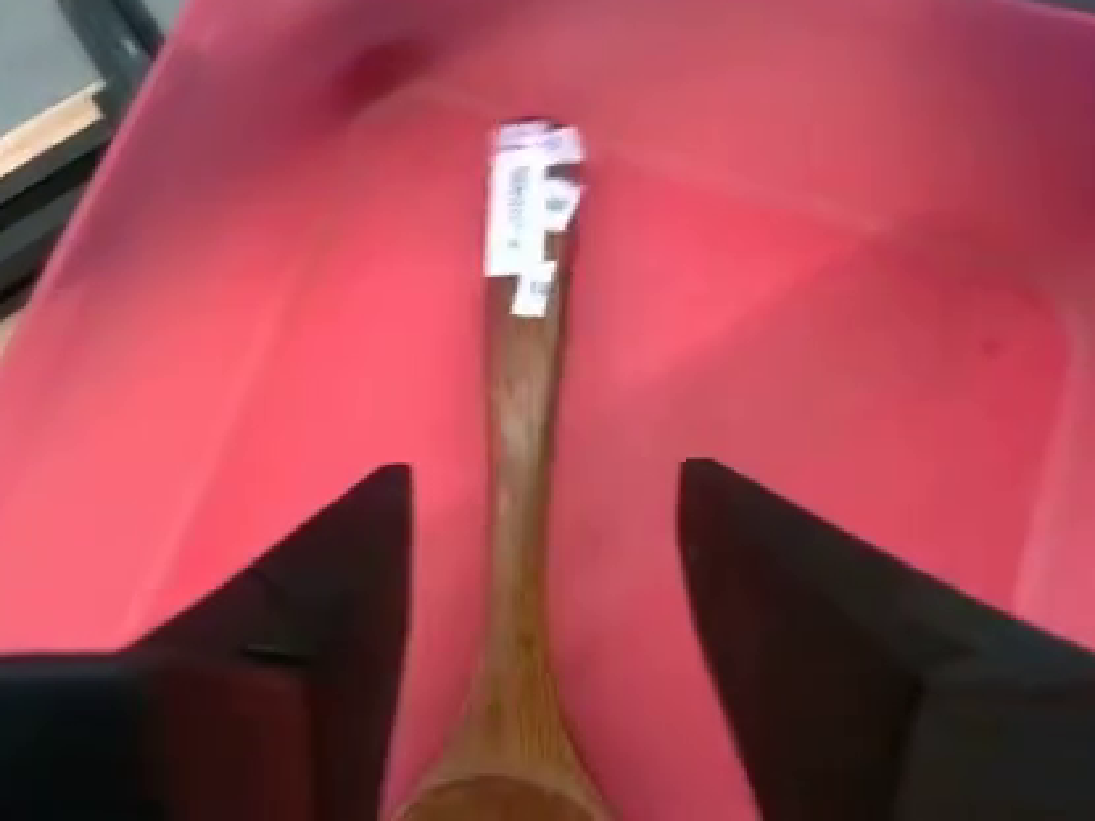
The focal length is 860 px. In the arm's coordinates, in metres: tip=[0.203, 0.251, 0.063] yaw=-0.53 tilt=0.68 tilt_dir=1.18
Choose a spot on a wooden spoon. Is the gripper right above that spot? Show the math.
Wooden spoon: at (507, 772)
Spot straight below the gripper: (569, 556)
Gap right in the picture ≈ -0.013 m
Gap up in the picture ≈ -0.041 m
Picture right, in the arm's axes = (cos(yaw), sin(yaw)) = (cos(-0.53), sin(-0.53)) = (0.863, -0.506)
Picture up, in the arm's axes = (-sin(yaw), cos(yaw)) = (0.506, 0.863)
Move = gap right * picture right + gap up * picture up = -0.013 * (0.863, -0.506) + (-0.041) * (0.506, 0.863) = (-0.032, -0.029) m
Target = tip + move = (0.203, 0.251) + (-0.032, -0.029) = (0.171, 0.222) m
Length of the move = sqrt((-0.032)^2 + (-0.029)^2) = 0.043 m
Lined up (within 0.02 m)? 0.043 >= 0.02, so no
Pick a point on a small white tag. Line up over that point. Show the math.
Small white tag: at (531, 302)
Spot straight below the gripper: (569, 556)
Gap right in the picture ≈ -0.006 m
Gap up in the picture ≈ 0.054 m
Picture right, in the arm's axes = (cos(yaw), sin(yaw)) = (cos(-0.53), sin(-0.53)) = (0.863, -0.506)
Picture up, in the arm's axes = (-sin(yaw), cos(yaw)) = (0.506, 0.863)
Move = gap right * picture right + gap up * picture up = -0.006 * (0.863, -0.506) + 0.054 * (0.506, 0.863) = (0.022, 0.050) m
Target = tip + move = (0.203, 0.251) + (0.022, 0.050) = (0.225, 0.301) m
Length of the move = sqrt(0.022^2 + 0.050^2) = 0.055 m
Lined up to begin with (within 0.02 m)? 0.055 >= 0.02, so no
